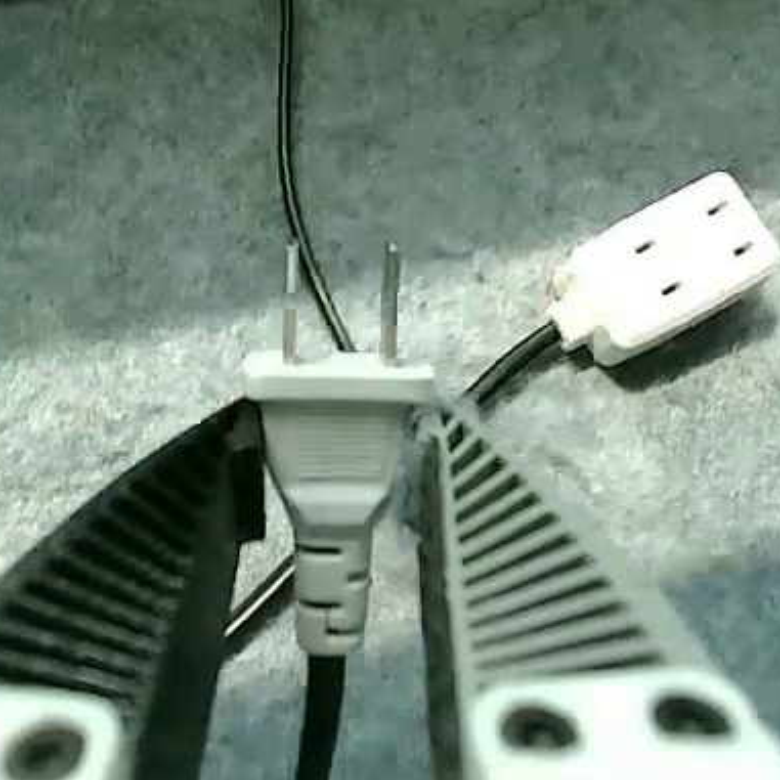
Suppose the white three-way outlet socket is to be moved into the white two-prong plug's column of the photo. Is the needed shift toward the left? -> Yes.
To set a cup at the far right of the pair in the image, next to which object should it go, the white three-way outlet socket or the white two-prong plug? -> The white three-way outlet socket.
